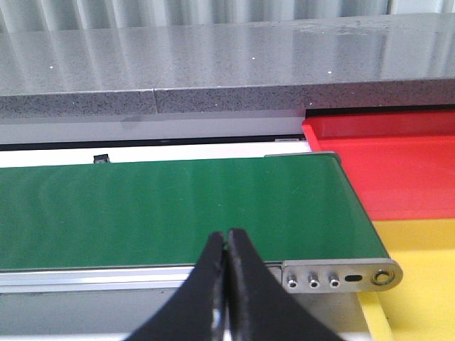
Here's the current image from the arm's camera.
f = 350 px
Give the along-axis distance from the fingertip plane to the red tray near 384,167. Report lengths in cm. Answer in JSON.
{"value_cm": 33.5}
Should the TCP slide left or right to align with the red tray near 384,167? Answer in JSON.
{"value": "right"}
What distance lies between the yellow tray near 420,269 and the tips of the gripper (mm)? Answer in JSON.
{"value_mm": 264}
